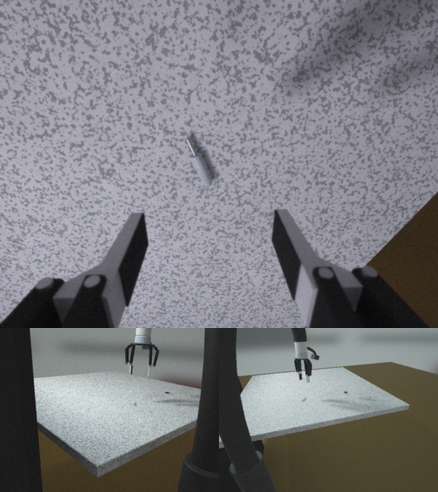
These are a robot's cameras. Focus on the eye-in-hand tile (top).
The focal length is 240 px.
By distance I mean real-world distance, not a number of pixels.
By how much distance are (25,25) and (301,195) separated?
0.280 metres

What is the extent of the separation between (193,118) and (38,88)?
5.11 inches

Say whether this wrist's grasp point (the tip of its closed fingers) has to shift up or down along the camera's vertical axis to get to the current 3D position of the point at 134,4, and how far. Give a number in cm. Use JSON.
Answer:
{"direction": "up", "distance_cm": 15.1}

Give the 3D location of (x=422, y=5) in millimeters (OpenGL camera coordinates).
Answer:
(158, 123, -187)

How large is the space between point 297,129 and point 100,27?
18.3 centimetres

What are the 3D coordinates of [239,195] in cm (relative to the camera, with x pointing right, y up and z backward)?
(2.1, -3.3, -25.2)

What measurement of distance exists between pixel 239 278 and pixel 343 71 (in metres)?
0.255

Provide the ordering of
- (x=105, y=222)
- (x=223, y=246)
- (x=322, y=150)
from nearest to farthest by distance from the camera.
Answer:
(x=322, y=150) < (x=105, y=222) < (x=223, y=246)

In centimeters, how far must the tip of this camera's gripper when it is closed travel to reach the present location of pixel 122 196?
15.4

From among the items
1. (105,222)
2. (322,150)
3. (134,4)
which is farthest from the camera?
(105,222)

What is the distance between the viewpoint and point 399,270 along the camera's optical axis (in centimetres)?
161.3

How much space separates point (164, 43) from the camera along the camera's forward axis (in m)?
0.191

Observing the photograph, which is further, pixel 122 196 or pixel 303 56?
pixel 122 196

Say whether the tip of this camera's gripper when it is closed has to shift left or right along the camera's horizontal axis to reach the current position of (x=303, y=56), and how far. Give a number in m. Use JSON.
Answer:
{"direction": "right", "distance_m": 0.074}

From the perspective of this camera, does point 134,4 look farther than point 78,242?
No

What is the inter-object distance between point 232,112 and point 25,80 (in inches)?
6.78

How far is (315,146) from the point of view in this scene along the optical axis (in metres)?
0.233

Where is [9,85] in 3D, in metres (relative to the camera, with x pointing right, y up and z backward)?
(-0.172, 0.064, -0.199)

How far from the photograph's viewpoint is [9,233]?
0.259 m

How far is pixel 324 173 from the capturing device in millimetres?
245

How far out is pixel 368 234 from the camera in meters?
0.282

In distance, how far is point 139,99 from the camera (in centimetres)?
20.8

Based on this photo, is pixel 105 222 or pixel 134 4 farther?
pixel 105 222

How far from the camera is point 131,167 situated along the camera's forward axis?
0.233 m

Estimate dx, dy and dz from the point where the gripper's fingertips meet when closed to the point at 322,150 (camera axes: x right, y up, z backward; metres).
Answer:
(0.105, 0.046, -0.111)

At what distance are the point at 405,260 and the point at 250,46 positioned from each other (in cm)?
196.4

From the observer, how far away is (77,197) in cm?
24.5
